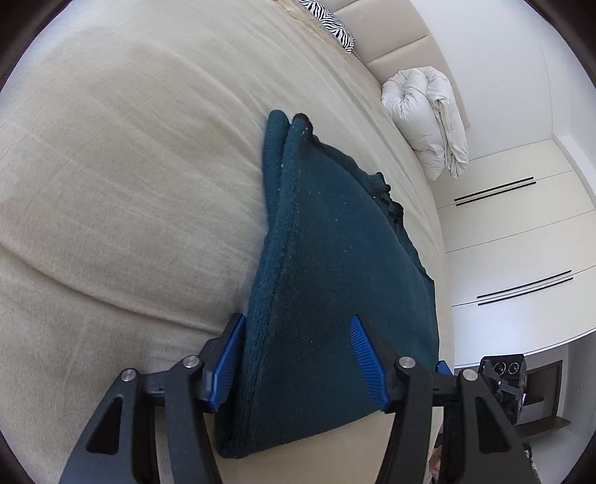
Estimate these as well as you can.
Which lies at the greater depth: pixel (222, 286) or pixel (328, 365)?

Pixel (328, 365).

which one closer to camera, pixel (293, 148) or pixel (144, 122)?

Pixel (144, 122).

Looking at this photo, what's the depth of pixel (349, 385), in meters?

About 0.161 m.

Q: distance between pixel (349, 385) and pixel (293, 148), in meters?

About 0.190 m.

So how far is pixel (144, 122) from pixel (222, 286), in meters?

About 0.097 m.

Could you estimate how far pixel (146, 309) is from the camera, in meters?

About 0.075 m.

